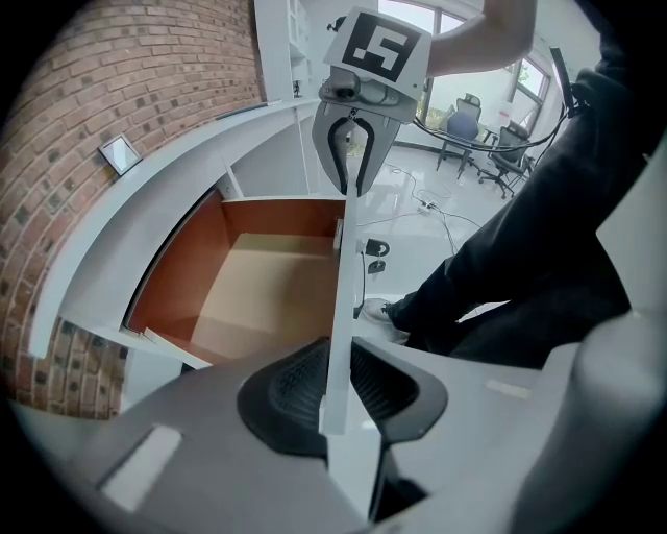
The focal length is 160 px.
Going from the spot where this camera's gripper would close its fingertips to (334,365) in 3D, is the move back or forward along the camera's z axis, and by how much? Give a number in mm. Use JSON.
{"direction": "back", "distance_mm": 22}

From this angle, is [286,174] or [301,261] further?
[286,174]

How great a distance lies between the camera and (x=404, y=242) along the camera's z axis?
965mm

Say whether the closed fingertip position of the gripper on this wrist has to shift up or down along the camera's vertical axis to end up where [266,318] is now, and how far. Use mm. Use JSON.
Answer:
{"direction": "down", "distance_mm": 35}

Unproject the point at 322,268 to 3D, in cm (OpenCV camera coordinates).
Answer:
(-2.5, 1.2, 27.4)

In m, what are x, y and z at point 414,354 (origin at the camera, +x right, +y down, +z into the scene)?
(0.039, 0.047, 0.068)

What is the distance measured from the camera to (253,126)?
0.902 feet

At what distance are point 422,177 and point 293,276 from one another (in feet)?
5.90

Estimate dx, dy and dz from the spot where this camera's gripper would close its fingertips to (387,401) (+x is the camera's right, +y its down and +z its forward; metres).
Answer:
(0.018, 0.017, -0.048)

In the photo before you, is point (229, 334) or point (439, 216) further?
point (439, 216)

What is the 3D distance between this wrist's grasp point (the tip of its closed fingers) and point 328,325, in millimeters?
114

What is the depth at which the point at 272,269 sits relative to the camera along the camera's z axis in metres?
0.27

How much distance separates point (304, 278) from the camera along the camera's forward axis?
0.862 ft

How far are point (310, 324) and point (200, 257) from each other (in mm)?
226

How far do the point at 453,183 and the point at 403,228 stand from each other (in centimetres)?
115.4

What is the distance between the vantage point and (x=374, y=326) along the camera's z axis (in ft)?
2.24

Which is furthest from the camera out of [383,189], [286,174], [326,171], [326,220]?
[383,189]

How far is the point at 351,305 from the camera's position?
10.9 centimetres

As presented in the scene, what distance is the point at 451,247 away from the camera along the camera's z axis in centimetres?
93.6

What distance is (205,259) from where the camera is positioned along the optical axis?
0.785 feet

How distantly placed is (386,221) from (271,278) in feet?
3.24

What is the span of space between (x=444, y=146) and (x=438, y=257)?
66.41 inches

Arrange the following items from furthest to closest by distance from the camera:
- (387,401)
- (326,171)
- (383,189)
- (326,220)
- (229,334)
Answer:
1. (383,189)
2. (326,220)
3. (229,334)
4. (326,171)
5. (387,401)

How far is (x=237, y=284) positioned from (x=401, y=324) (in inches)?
23.55

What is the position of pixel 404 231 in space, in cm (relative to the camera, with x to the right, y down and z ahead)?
(47.1, -21.0, 102.1)

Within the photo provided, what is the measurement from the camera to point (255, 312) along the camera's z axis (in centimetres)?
22.7

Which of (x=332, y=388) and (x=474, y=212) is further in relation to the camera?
(x=474, y=212)
